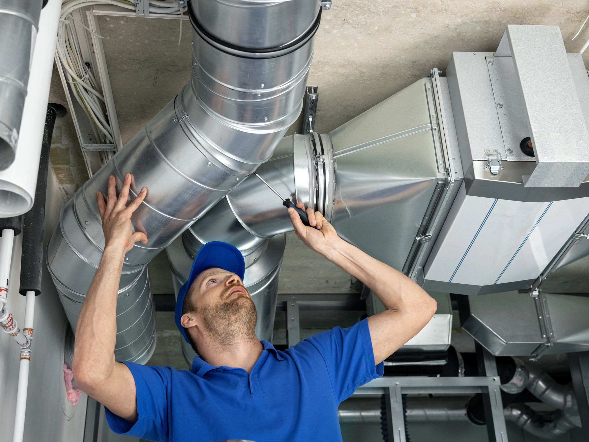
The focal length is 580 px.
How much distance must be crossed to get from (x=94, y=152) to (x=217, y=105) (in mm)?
901

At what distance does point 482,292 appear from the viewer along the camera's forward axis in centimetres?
212

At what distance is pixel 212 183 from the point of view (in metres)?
1.52

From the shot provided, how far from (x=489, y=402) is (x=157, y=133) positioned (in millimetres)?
2172

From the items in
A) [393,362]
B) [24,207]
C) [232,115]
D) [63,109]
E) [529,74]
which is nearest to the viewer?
[24,207]

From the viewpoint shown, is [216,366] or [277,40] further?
[216,366]

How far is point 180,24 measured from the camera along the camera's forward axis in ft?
4.98

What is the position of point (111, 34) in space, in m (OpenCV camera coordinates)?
(-0.54, -0.55, 1.70)

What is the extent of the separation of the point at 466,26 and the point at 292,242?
4.32 feet

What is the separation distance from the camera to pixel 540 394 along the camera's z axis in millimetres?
3511

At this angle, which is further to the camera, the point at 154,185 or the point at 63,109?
the point at 63,109

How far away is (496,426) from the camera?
2720 mm

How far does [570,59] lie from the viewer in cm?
180

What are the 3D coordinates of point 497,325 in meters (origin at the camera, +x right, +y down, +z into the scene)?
(0.97, 0.50, 2.76)

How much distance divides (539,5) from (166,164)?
1.20m

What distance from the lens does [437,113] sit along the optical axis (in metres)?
1.78

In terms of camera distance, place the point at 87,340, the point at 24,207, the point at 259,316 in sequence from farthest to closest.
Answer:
the point at 259,316
the point at 87,340
the point at 24,207

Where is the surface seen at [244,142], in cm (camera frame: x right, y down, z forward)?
(-12, -19, 142)

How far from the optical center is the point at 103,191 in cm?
162

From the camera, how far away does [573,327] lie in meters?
2.83

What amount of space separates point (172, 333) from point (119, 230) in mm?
2332

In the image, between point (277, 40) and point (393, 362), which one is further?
point (393, 362)

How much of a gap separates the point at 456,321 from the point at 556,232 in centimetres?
191
